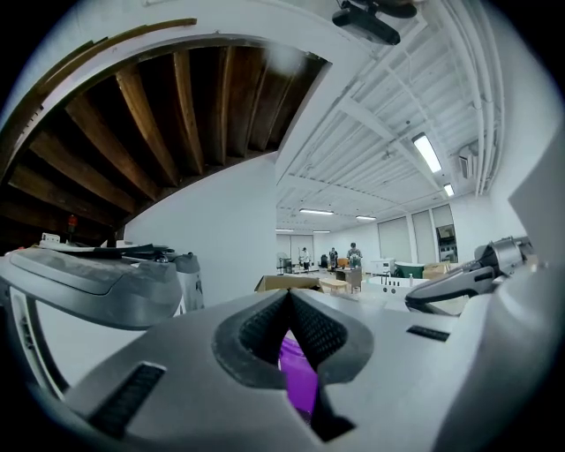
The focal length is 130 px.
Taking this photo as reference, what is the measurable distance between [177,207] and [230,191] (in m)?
0.604

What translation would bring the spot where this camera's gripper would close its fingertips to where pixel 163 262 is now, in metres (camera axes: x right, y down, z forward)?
(-0.377, 0.063, 0.201)

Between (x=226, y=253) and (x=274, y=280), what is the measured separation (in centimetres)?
67.8

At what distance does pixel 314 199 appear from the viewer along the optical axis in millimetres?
3642

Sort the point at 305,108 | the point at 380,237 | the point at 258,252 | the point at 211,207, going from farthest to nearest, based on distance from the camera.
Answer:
1. the point at 380,237
2. the point at 258,252
3. the point at 211,207
4. the point at 305,108

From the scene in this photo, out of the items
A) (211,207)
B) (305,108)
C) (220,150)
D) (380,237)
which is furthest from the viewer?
(380,237)

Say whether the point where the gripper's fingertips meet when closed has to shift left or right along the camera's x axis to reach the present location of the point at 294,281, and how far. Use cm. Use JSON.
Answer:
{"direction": "right", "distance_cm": 6.5}

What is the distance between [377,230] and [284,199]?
403.8cm

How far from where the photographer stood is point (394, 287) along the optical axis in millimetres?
2165

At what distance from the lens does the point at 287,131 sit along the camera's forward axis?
1422mm

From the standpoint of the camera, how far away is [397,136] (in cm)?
131.5

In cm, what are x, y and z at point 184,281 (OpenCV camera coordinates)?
(-64.9, 36.7, 70.0)

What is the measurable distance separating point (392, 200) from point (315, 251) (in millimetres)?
3714

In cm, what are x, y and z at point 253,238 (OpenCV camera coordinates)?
(-37.7, 17.0, 153.5)

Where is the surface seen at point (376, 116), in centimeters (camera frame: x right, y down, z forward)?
(108.5, -129.0, 114.9)

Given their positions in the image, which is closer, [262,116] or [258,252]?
[262,116]

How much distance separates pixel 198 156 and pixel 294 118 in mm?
1067

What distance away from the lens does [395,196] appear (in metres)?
3.491

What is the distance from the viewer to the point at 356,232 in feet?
17.187

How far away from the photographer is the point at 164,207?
1099mm

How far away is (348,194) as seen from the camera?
3259mm

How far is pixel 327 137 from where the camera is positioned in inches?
63.32

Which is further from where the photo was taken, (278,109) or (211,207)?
(211,207)

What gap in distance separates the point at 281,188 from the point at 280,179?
0.739 m

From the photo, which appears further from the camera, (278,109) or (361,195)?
(361,195)

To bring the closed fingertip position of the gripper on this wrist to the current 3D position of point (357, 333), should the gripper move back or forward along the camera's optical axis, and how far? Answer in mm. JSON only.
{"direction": "back", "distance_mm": 66}

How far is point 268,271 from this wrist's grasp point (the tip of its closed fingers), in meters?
1.587
